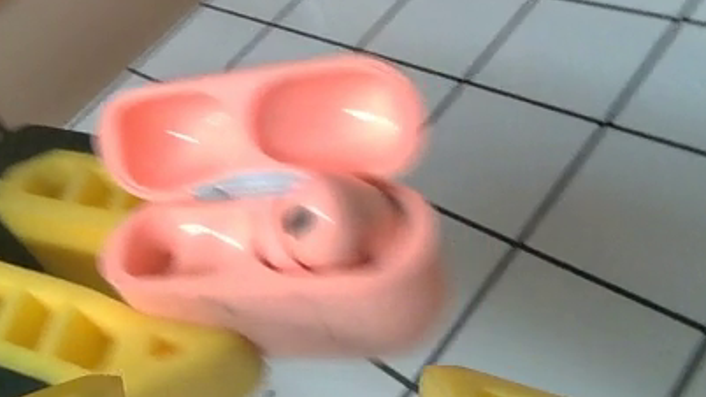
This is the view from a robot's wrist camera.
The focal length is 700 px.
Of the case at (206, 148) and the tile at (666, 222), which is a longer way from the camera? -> The tile
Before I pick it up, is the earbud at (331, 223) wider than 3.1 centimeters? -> Nope
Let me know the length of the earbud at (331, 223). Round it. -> 2 centimeters
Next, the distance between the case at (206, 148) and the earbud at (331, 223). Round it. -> 3 centimeters
